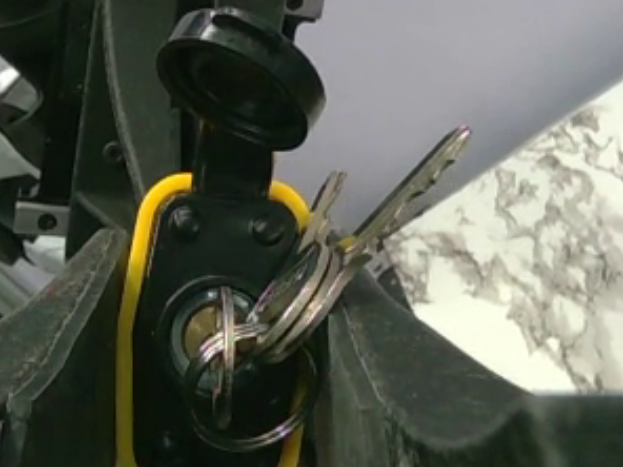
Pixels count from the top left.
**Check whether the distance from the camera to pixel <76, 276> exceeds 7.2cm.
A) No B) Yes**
B

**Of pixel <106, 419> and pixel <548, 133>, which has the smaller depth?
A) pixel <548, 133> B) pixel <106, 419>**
B

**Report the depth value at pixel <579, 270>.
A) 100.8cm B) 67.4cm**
B

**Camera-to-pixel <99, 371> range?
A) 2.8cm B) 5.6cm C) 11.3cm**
C

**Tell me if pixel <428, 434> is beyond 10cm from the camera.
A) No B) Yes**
A

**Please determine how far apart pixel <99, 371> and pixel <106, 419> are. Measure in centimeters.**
0.9cm.

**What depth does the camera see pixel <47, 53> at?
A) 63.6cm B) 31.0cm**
B

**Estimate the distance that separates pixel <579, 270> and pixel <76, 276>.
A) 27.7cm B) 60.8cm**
B

